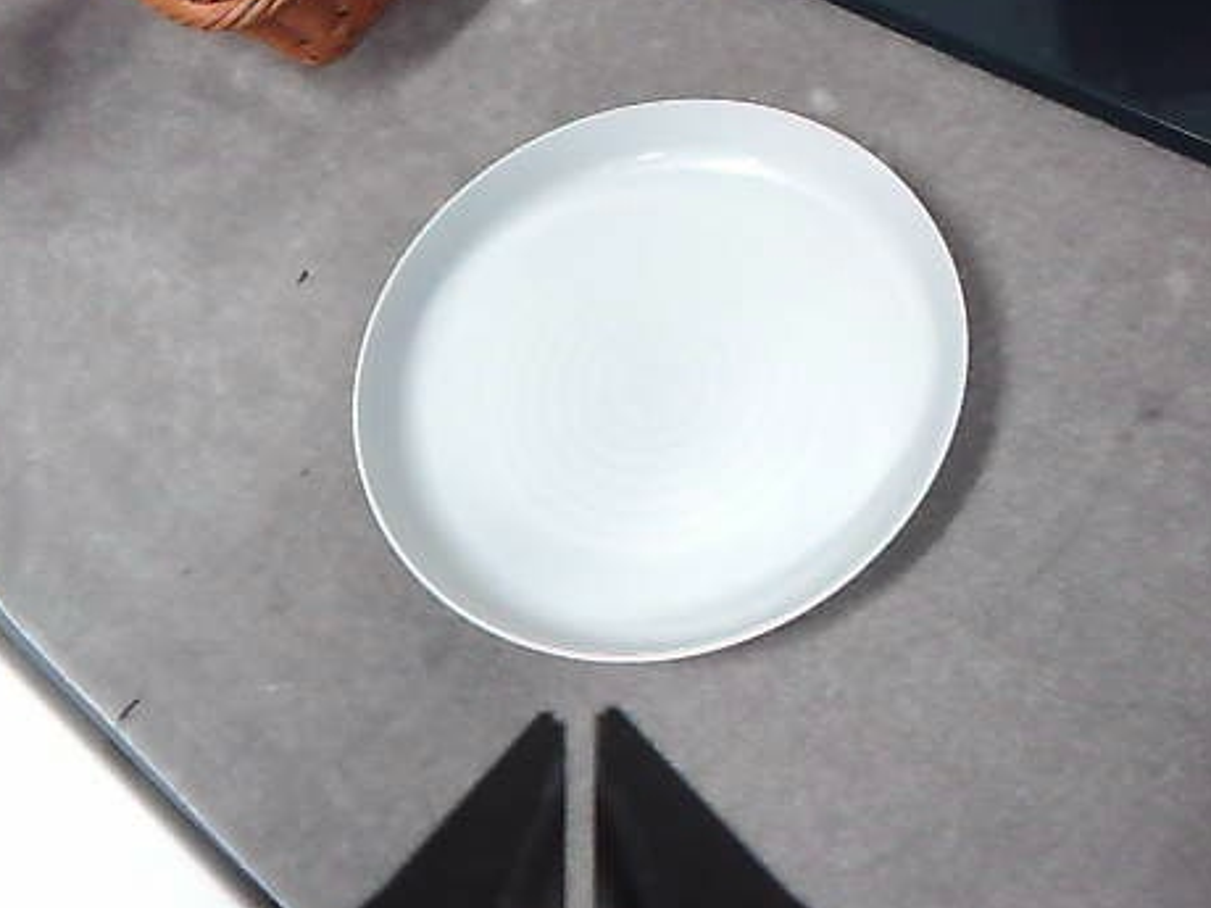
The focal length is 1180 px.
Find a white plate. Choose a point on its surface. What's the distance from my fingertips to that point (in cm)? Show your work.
Where the fingertips would meet: pixel (583, 749), depth ≈ 12.3 cm
White plate: pixel (662, 375), depth ≈ 36.7 cm
Forward = object depth - fingertip depth = 36.7 - 12.3 = 24.4 cm
Right of the fingertips ≈ 2.6 cm
Down from the fingertips ≈ -5.8 cm
Total distance = sqrt(forward^2 + right^2 + down^2) = sqrt(24.4^2 + 2.6^2 + (-5.8)^2) = 25.2 cm
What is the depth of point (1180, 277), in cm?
33.7
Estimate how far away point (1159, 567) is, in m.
0.31
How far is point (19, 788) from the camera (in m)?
0.38
